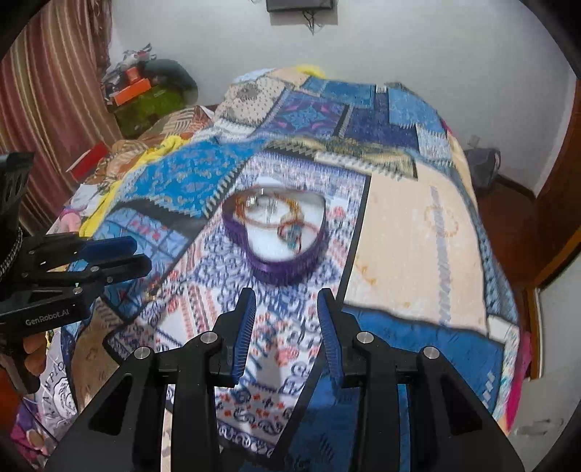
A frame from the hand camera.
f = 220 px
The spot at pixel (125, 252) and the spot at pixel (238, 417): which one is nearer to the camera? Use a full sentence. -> Between the spot at pixel (125, 252) and the spot at pixel (238, 417), the lens is nearest to the spot at pixel (238, 417).
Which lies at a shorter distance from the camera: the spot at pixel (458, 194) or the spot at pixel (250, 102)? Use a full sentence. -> Of the spot at pixel (250, 102) and the spot at pixel (458, 194), the one nearer the lens is the spot at pixel (458, 194).
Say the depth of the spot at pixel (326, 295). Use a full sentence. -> The photo places the spot at pixel (326, 295) at a depth of 0.11 meters.
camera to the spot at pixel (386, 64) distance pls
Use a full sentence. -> The camera depth at the spot at pixel (386, 64) is 0.94 meters.
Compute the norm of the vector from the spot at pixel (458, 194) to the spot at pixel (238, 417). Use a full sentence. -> The direct distance between the spot at pixel (458, 194) and the spot at pixel (238, 417) works out to 0.41 meters.
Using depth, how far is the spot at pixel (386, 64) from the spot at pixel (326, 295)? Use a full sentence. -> In the real scene, the spot at pixel (386, 64) and the spot at pixel (326, 295) are separated by 1.51 meters, point to point.
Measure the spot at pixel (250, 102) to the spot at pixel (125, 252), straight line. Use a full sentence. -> The direct distance between the spot at pixel (250, 102) and the spot at pixel (125, 252) works out to 0.58 meters.
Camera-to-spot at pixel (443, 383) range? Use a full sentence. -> The estimated depth of the spot at pixel (443, 383) from the camera is 0.05 meters.
